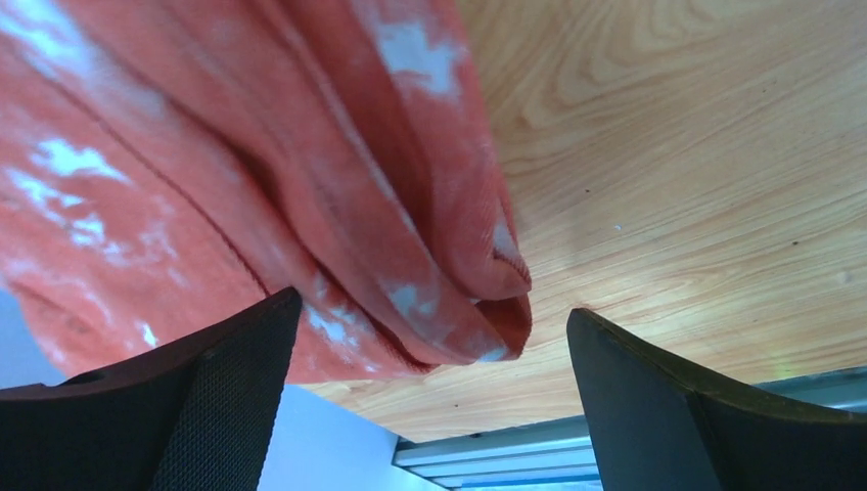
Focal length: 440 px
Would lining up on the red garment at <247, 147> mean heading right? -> No.
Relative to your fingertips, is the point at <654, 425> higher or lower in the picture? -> Lower.
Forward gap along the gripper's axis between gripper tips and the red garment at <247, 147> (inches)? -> 0.7 in.
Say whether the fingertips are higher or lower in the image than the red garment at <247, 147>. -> Lower.
